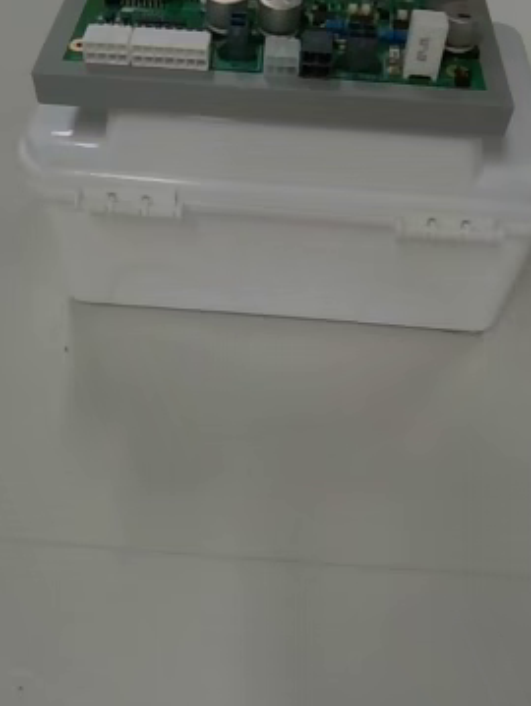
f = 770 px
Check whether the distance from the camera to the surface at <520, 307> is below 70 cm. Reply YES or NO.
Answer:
YES
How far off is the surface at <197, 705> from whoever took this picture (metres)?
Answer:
0.31 m
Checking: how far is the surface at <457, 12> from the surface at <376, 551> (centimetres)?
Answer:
24 cm
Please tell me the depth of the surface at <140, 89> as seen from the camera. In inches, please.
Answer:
12 in
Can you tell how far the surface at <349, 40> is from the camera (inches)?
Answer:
12 in
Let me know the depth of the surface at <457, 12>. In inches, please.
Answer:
13 in
